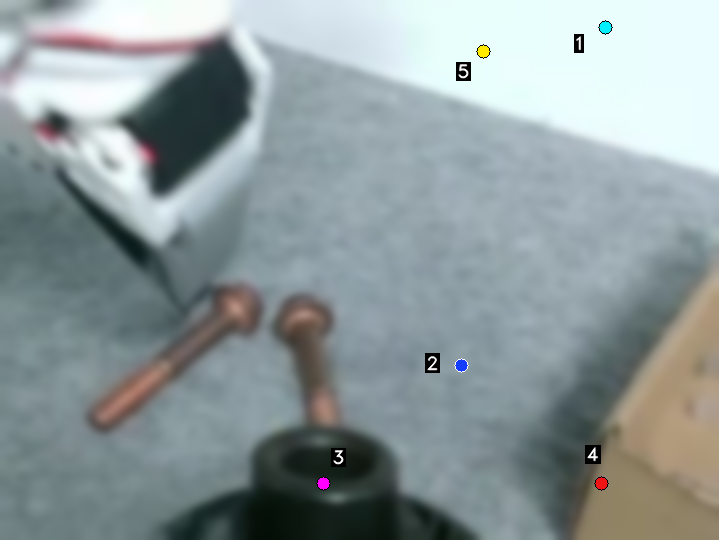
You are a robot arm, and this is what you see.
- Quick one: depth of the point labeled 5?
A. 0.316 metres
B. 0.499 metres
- B
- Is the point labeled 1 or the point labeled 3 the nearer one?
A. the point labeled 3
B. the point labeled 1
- A
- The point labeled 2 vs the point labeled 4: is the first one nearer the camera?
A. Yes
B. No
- B
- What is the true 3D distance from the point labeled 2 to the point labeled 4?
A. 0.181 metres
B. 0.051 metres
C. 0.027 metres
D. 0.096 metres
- D
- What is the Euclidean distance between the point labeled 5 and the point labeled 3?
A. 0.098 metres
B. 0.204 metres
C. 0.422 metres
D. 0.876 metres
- C
